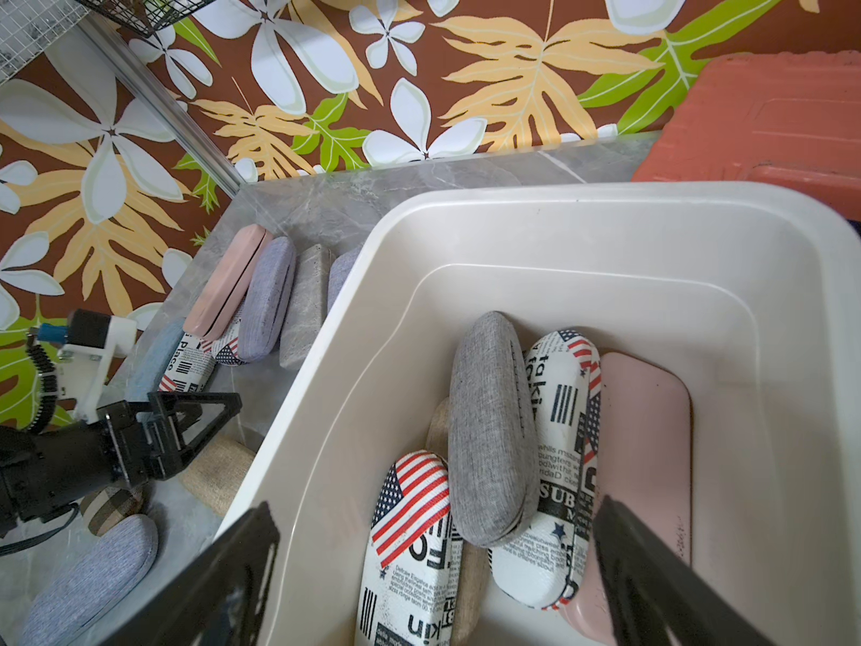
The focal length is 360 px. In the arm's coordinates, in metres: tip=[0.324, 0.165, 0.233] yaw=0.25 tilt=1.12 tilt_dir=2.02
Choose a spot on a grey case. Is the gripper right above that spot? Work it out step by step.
Grey case: pixel (491, 430)
Going straight down, the gripper lands at: (516, 566)
Error right in the picture ≈ -0.001 m
Error up in the picture ≈ 0.060 m
Picture right, in the arm's axes = (cos(yaw), sin(yaw)) = (cos(0.25), sin(0.25)) = (0.969, 0.247)
Picture up, in the arm's axes = (-sin(yaw), cos(yaw)) = (-0.247, 0.969)
Move = error right × picture right + error up × picture up = -0.001 × (0.969, 0.247) + 0.060 × (-0.247, 0.969) = (-0.016, 0.058) m
Goal = tip + move = (0.324, 0.165) + (-0.016, 0.058) = (0.308, 0.223) m
Distance to move = √((-0.016)² + 0.058²) = 0.060 m
Lined up (within 0.02 m)? 0.060 ≥ 0.02, so no
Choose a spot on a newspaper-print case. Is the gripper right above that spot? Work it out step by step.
Newspaper-print case: pixel (412, 548)
Going straight down, the gripper lands at: (516, 566)
Error right in the picture ≈ -0.065 m
Error up in the picture ≈ 0.009 m
Picture right, in the arm's axes = (cos(yaw), sin(yaw)) = (cos(0.25), sin(0.25)) = (0.969, 0.247)
Picture up, in the arm's axes = (-sin(yaw), cos(yaw)) = (-0.247, 0.969)
Move = error right × picture right + error up × picture up = -0.065 × (0.969, 0.247) + 0.009 × (-0.247, 0.969) = (-0.065, -0.007) m
Goal = tip + move = (0.324, 0.165) + (-0.065, -0.007) = (0.259, 0.158) m
Distance to move = √((-0.065)² + (-0.007)²) = 0.065 m
Lined up (within 0.02 m)? 0.065 ≥ 0.02, so no
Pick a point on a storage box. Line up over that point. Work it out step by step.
Storage box: pixel (580, 193)
Going straight down, the gripper lands at: (516, 566)
Error right in the picture ≈ 0.070 m
Error up in the picture ≈ 0.150 m
Picture right, in the arm's axes = (cos(yaw), sin(yaw)) = (cos(0.25), sin(0.25)) = (0.969, 0.247)
Picture up, in the arm's axes = (-sin(yaw), cos(yaw)) = (-0.247, 0.969)
Move = error right × picture right + error up × picture up = 0.070 × (0.969, 0.247) + 0.150 × (-0.247, 0.969) = (0.031, 0.163) m
Goal = tip + move = (0.324, 0.165) + (0.031, 0.163) = (0.355, 0.328) m
Distance to move = √(0.031² + 0.163²) = 0.166 m
Lined up already (within 0.02 m)? 0.166 ≥ 0.02, so no
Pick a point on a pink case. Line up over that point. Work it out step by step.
Pink case: pixel (641, 447)
Going straight down, the gripper lands at: (516, 566)
Error right in the picture ≈ 0.083 m
Error up in the picture ≈ 0.063 m
Picture right, in the arm's axes = (cos(yaw), sin(yaw)) = (cos(0.25), sin(0.25)) = (0.969, 0.247)
Picture up, in the arm's axes = (-sin(yaw), cos(yaw)) = (-0.247, 0.969)
Move = error right × picture right + error up × picture up = 0.083 × (0.969, 0.247) + 0.063 × (-0.247, 0.969) = (0.065, 0.082) m
Goal = tip + move = (0.324, 0.165) + (0.065, 0.082) = (0.389, 0.247) m
Distance to move = √(0.065² + 0.082²) = 0.105 m
Lined up already (within 0.02 m)? 0.105 ≥ 0.02, so no
